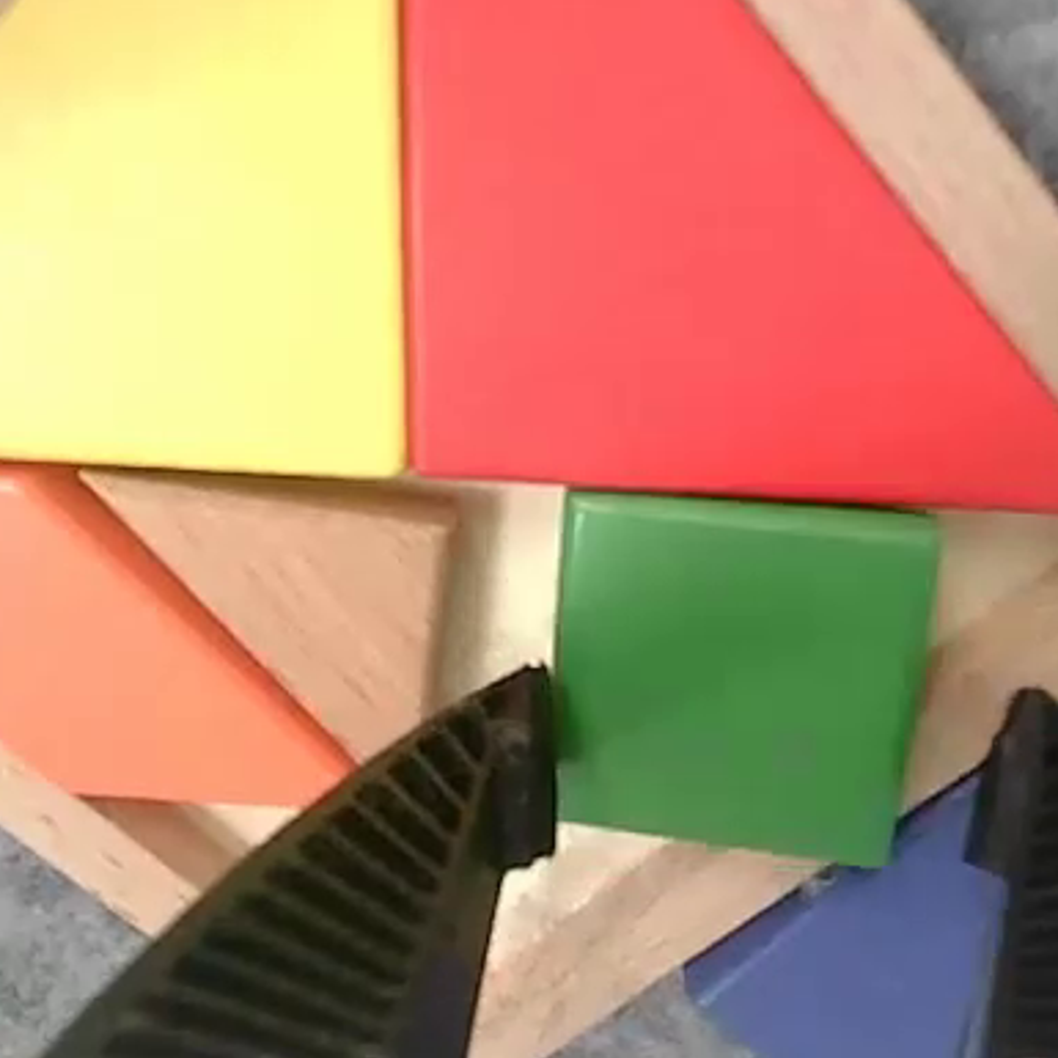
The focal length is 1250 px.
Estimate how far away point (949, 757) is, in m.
0.129
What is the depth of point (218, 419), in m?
0.113
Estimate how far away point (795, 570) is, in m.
0.115
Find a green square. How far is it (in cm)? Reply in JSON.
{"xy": [740, 638], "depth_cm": 11.8}
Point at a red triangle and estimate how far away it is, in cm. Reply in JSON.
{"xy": [674, 292], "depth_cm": 10.9}
